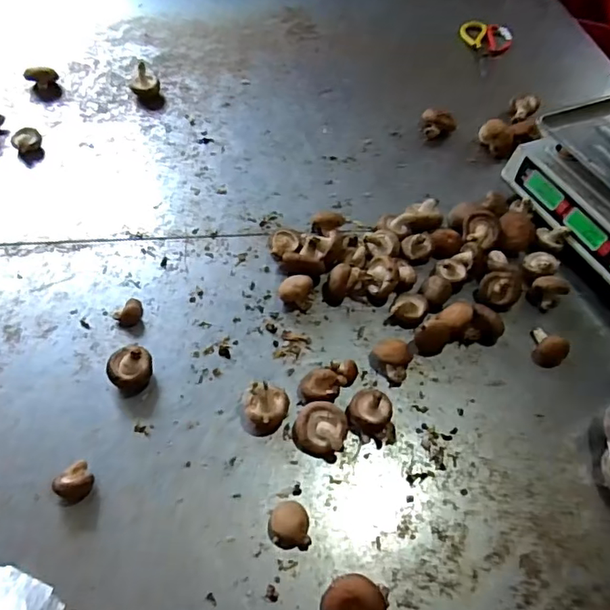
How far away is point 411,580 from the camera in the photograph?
0.48m

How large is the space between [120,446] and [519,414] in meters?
0.44

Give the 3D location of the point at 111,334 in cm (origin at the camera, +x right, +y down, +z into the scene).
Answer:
(-22.5, 3.4, 59.4)

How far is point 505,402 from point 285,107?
23.91 inches

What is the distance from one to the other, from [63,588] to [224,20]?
102.7cm

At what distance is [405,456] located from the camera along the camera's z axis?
0.55 metres

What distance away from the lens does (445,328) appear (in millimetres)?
607

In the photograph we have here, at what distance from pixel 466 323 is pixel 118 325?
414 millimetres

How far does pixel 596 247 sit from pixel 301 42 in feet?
2.22

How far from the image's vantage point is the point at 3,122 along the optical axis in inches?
31.12

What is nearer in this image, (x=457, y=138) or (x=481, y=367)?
(x=481, y=367)

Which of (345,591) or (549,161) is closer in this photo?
(345,591)

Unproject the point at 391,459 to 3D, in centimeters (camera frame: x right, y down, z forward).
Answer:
(9.1, 16.2, 54.2)

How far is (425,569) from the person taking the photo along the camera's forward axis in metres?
0.49

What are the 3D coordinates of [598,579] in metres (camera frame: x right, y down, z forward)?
(0.281, 0.263, 0.499)

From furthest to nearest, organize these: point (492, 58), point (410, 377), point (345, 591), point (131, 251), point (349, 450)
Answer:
point (492, 58)
point (131, 251)
point (410, 377)
point (349, 450)
point (345, 591)

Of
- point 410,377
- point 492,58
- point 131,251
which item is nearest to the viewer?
point 410,377

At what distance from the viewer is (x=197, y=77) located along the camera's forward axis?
36.43 inches

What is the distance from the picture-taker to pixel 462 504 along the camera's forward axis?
52.6cm

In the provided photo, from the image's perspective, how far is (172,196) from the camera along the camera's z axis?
74.0cm

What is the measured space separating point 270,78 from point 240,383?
0.62 metres

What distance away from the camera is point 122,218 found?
0.71m

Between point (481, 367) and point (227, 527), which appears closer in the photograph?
point (227, 527)
